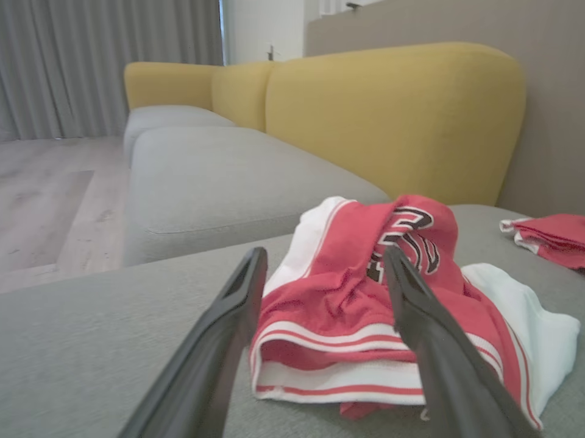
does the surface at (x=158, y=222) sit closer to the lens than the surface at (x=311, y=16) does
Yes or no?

yes

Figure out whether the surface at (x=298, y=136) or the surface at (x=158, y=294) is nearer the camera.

the surface at (x=158, y=294)

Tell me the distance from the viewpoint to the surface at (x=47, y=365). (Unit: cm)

20 centimeters

